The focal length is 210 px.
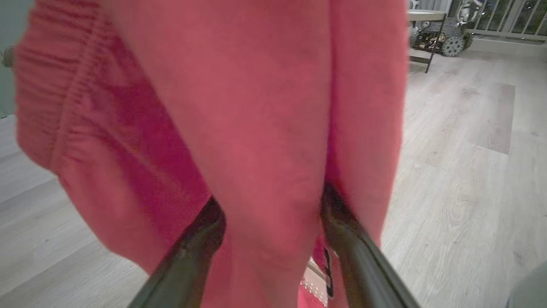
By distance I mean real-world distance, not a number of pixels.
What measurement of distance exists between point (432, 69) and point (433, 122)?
44.64 inches

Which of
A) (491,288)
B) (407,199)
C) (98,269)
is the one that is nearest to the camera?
(491,288)

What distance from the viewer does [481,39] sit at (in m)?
2.47

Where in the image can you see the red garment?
(265, 128)

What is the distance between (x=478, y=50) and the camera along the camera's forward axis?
8.008 feet

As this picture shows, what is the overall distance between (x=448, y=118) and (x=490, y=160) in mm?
391

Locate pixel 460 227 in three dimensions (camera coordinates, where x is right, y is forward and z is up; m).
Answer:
(0.558, 0.622, -0.221)

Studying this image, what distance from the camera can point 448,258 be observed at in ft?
1.81

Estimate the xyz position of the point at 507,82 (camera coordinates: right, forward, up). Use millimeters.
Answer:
(1811, 1567, 551)

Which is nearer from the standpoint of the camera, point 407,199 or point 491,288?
point 491,288

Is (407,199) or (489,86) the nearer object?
(407,199)

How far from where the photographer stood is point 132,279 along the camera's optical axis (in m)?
0.57

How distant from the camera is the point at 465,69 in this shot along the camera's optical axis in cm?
185.0

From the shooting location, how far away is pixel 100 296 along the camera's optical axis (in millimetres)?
536

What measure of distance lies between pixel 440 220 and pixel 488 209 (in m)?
0.18

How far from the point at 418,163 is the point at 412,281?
0.52 meters

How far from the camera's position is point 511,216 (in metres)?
0.64

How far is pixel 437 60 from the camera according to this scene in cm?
215.9
